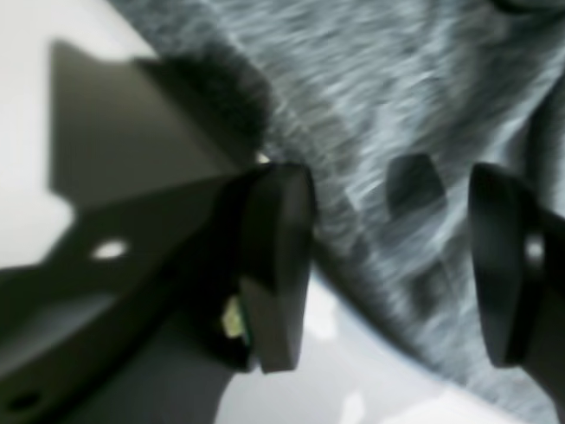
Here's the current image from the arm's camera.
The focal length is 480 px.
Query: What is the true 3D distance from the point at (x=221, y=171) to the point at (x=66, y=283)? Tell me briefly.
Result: I get 4.2cm.
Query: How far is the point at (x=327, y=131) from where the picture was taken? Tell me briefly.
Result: Roughly 12.2cm from the viewpoint.
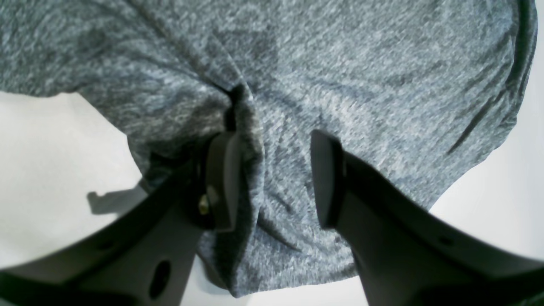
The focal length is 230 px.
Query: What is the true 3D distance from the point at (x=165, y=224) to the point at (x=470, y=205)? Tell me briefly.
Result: I get 30.3cm.
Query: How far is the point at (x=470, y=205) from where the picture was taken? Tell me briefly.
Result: Roughly 24.6cm from the viewpoint.
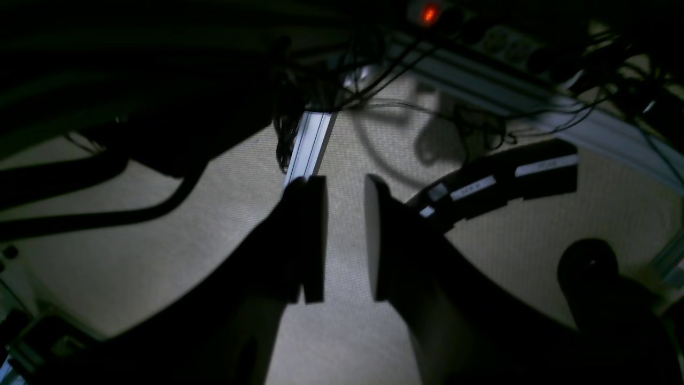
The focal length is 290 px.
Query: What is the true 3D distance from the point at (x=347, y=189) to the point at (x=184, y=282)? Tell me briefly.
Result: I get 61.1cm.
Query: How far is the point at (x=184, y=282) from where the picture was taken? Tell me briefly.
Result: Roughly 87.2cm from the viewpoint.
